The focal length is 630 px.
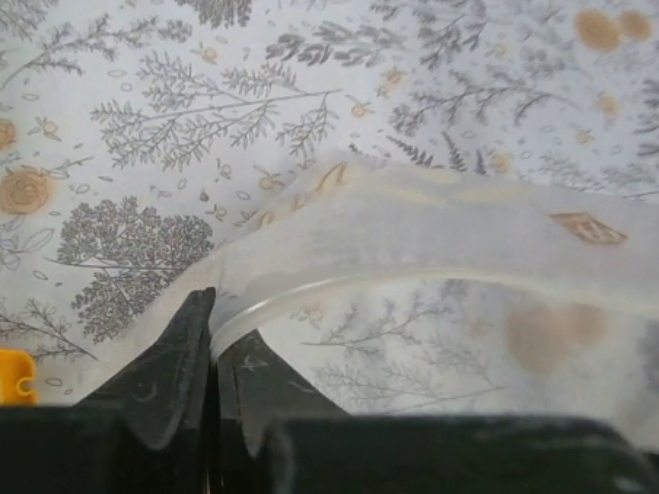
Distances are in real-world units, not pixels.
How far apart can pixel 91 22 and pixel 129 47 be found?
30mm

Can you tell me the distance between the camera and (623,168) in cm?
50.5

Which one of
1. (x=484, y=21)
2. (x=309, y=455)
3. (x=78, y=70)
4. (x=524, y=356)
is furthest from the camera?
(x=484, y=21)

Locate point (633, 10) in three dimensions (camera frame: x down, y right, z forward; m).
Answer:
(-0.196, 0.248, 0.558)

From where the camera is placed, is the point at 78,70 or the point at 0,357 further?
the point at 78,70

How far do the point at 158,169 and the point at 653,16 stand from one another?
0.44 m

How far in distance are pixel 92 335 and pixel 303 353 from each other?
123 millimetres

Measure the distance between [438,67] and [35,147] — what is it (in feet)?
0.94

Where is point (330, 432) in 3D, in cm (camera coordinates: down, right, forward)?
(1.0, 0.0, 3.4)

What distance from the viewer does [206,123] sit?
392 millimetres

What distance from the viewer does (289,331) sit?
0.38m

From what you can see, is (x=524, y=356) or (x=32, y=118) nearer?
(x=32, y=118)

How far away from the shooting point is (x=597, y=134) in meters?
0.50

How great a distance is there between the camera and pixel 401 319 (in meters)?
0.40

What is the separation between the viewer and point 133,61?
1.265 ft

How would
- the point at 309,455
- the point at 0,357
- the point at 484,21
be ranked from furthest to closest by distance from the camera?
the point at 484,21 > the point at 0,357 > the point at 309,455

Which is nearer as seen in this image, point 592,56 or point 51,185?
point 51,185

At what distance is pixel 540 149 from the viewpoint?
1.577 feet

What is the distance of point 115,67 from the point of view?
0.38 meters

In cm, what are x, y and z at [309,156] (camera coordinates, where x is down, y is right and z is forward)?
(-5.9, -1.4, 41.2)

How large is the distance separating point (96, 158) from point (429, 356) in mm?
237

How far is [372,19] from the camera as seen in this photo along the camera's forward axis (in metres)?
0.46

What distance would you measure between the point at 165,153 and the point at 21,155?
0.09 m
